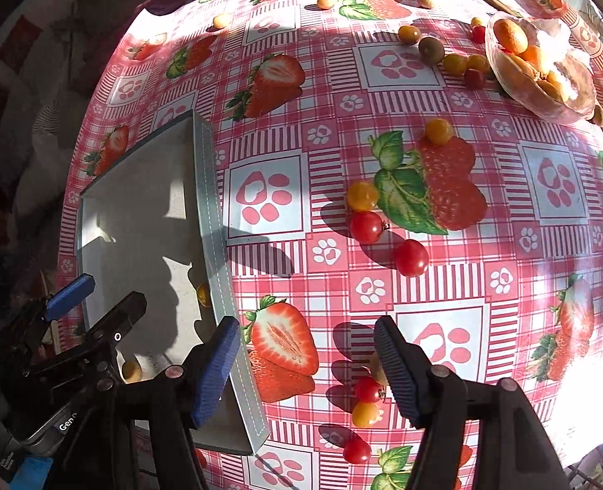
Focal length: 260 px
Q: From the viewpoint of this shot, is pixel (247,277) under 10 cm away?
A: no
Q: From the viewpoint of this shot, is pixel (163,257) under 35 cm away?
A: yes
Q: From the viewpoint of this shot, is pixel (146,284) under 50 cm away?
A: yes
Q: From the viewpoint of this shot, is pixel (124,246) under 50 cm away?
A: yes
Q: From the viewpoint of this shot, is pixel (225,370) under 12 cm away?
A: yes
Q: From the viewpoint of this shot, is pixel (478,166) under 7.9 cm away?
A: no
